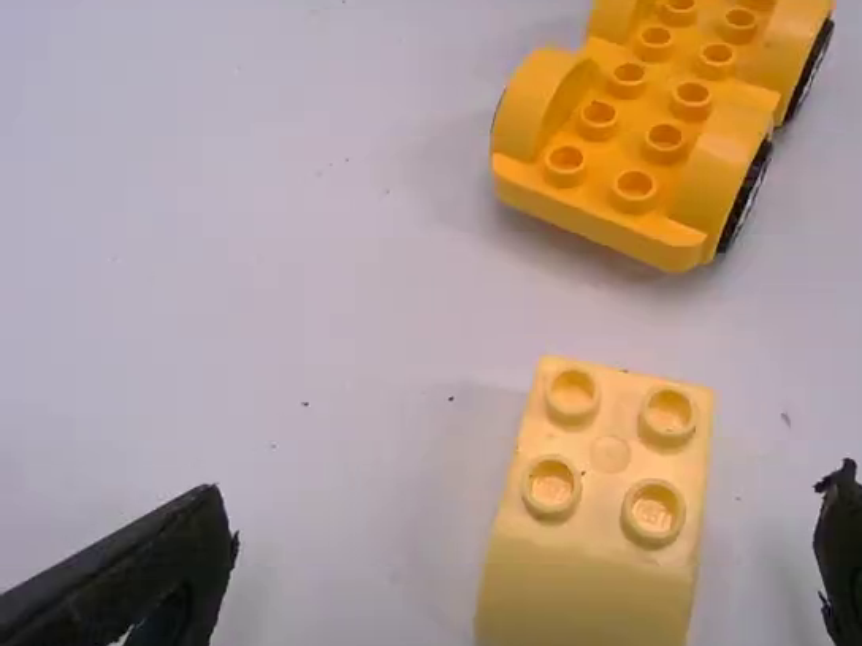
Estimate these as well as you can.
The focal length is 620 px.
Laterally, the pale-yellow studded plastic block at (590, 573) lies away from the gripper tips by 1 cm to the right.
